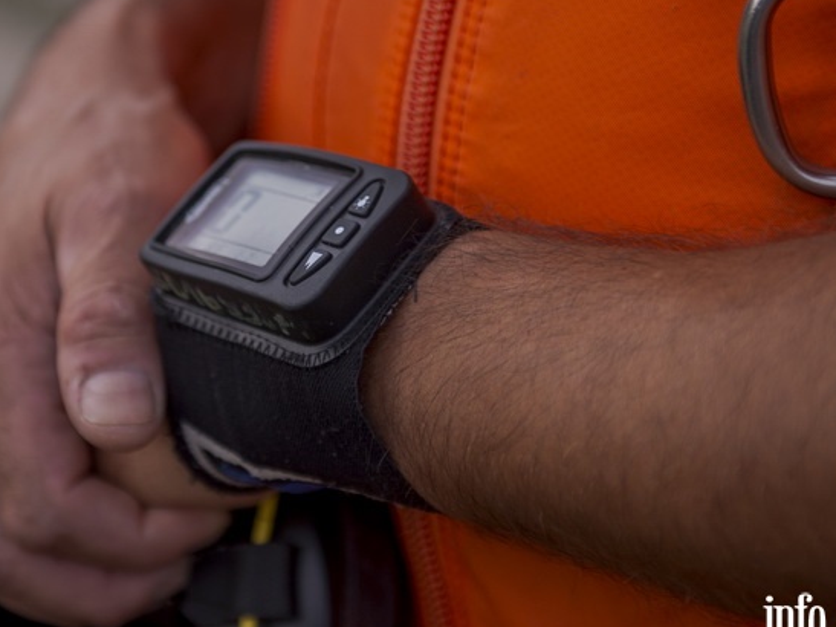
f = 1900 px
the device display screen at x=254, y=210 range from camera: 38.3 centimetres.
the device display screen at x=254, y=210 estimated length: 3.8 centimetres.
